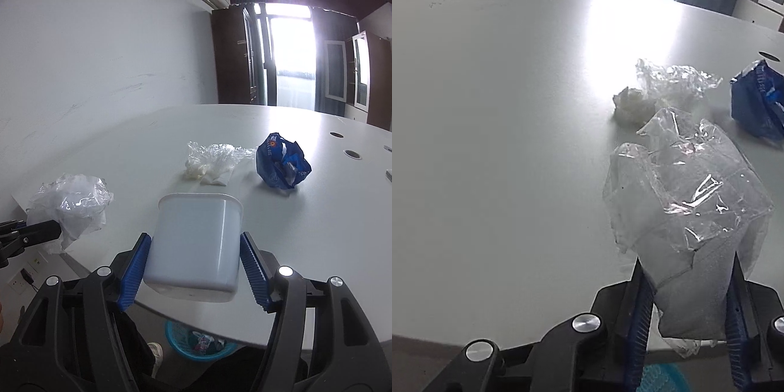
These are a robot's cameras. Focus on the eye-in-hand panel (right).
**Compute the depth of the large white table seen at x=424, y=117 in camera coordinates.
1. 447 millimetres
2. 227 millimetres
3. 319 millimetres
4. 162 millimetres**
3

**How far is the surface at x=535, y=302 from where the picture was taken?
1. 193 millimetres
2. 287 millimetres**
1

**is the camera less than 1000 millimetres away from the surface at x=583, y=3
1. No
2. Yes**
2

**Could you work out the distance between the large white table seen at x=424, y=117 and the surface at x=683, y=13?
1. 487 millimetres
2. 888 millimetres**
2

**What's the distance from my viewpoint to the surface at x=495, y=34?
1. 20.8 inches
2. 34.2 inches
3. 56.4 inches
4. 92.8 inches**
1

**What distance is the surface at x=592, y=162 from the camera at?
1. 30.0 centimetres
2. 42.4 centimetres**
1

